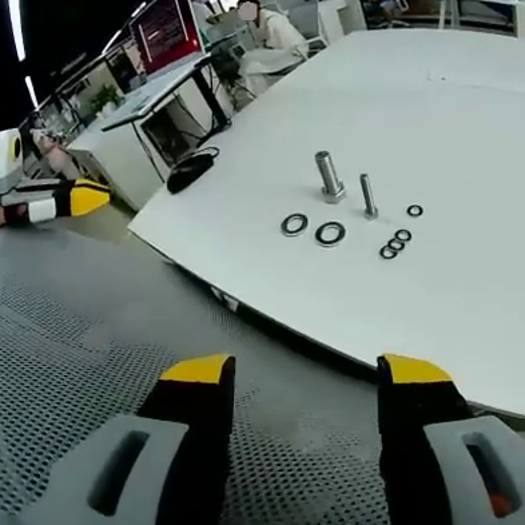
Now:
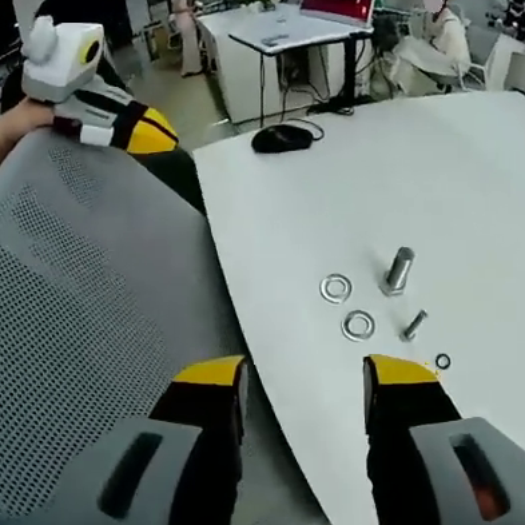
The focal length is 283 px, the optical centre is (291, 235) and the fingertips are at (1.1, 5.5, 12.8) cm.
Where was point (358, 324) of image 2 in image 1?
[329, 233]
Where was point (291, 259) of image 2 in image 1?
[247, 231]
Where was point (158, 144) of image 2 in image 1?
[95, 200]
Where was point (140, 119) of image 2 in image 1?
[73, 187]
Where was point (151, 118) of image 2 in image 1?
[82, 182]
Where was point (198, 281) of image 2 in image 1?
[178, 297]
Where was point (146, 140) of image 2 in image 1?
[84, 201]
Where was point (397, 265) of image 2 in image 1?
[324, 172]
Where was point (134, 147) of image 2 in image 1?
[76, 210]
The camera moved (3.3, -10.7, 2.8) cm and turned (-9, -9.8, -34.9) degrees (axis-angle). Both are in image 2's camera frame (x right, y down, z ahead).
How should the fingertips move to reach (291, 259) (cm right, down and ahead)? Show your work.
In image 1: (247, 231)
Lens distortion: small
Without the rotation = (247, 231) rotated by (9, 9.8, 34.9) degrees = (316, 178)
Disparity in y = 178 - 259 = -81 px
Pixels from centre = 178 - 235 = -57 px
Depth = (focal length * move down - pixels from centre * move ahead) / disparity = (283 * (-10.7) - (-57) * 2.8) / (-81) = (-3028.1 - (-159.6)) / (-81) = -2868.5 / (-81) = 35.4 cm
Right of the camera = (x - centre x) * depth / focal length = (291 - 291) * 35.4 / 283 = 0.0 cm
Down from the camera = (y - centre y) * depth / focal length = (259 - 235) * 35.4 / 283 = 3.0 cm
From the fingertips = (right, down, depth) - fingertips = (0.0, 3.0, 35.4) - (1.1, 5.5, 12.8) = (-1.1, -2.5, 22.6) cm
Would closing now pinch that exact spot? no
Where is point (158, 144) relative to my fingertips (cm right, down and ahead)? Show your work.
In image 1: (95, 200)
Lens distortion: too large to triangulate
Depth by eye: about 25.3 cm
Right of the camera: about -13.5 cm
Down from the camera: about -9.2 cm
From the fingertips = (right, down, depth) - fingertips = (-13.5, -9.2, 25.3) - (1.1, 5.5, 12.8) = (-14.6, -14.7, 12.5) cm
Would closing now pinch that exact spot? no
